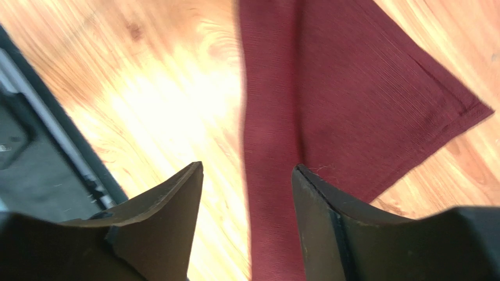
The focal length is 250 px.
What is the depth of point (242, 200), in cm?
22.9
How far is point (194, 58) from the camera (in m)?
0.21
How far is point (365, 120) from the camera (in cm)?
19.1
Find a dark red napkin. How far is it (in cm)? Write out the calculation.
Location: (358, 105)
Edges: (243, 141), (457, 135)
Size in pixels = sqrt((457 - 243)^2 + (141 - 135)^2) = 214 px
Real size ≈ 15.9 cm
Distance = focal length * real size / size in pixels = 250 * 15.9 / 214 = 18.6 cm
